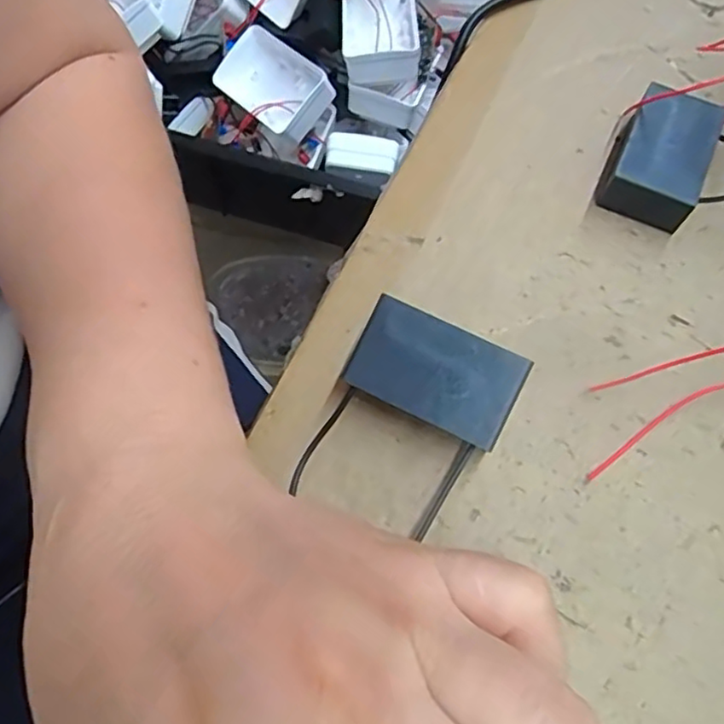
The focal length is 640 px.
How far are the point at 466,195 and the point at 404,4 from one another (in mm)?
346

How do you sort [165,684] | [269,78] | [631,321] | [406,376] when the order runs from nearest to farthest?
[165,684]
[406,376]
[631,321]
[269,78]

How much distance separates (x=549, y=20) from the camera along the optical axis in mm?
273

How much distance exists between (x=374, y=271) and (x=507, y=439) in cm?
7.2

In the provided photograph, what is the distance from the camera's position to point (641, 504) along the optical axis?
0.19 meters

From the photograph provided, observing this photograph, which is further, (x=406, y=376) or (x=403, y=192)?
(x=403, y=192)

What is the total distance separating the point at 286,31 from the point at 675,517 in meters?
0.47

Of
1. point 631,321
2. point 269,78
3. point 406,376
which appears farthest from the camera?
point 269,78

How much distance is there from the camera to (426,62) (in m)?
0.49

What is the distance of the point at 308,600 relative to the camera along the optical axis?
4.70 inches

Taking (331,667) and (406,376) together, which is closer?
(331,667)

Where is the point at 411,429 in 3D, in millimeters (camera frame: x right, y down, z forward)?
(15, 20, 199)

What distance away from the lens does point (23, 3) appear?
0.20 metres

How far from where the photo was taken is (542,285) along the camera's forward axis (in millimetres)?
217

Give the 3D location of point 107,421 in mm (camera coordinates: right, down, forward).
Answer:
(-60, 14, 153)

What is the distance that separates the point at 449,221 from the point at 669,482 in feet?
0.36

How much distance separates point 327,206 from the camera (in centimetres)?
47.0

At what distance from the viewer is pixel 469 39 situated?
0.878 ft

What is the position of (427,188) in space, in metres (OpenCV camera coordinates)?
(0.024, -0.064, 0.234)

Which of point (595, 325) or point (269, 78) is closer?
point (595, 325)

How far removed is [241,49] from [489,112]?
0.32m

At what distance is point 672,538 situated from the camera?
0.19 m

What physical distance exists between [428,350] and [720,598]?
10.6 cm
